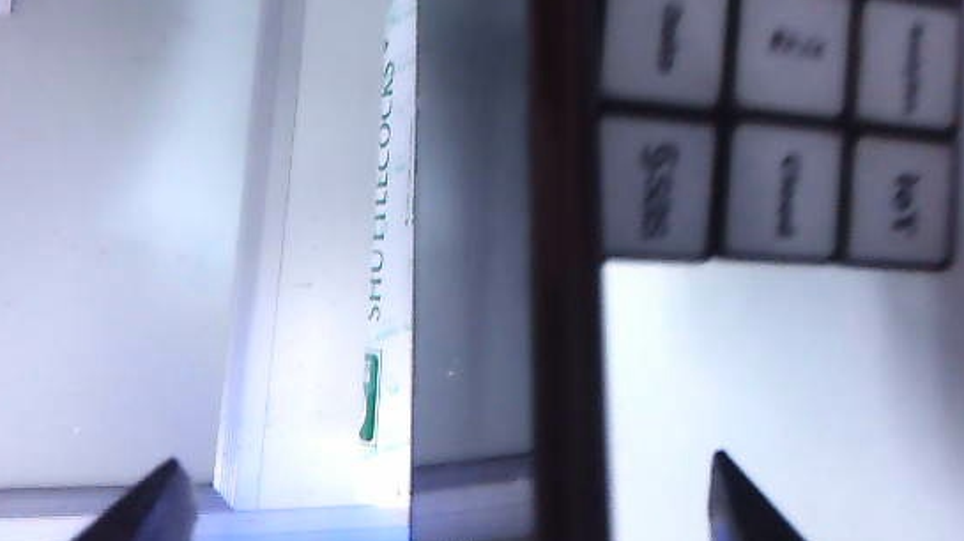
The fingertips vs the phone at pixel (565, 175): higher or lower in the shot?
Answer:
The fingertips are lower in the shot.
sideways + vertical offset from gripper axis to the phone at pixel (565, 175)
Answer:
0.012 m to the right and 0.034 m up, then it's aligned.
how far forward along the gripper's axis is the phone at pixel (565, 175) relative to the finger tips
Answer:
0.011 m ahead.
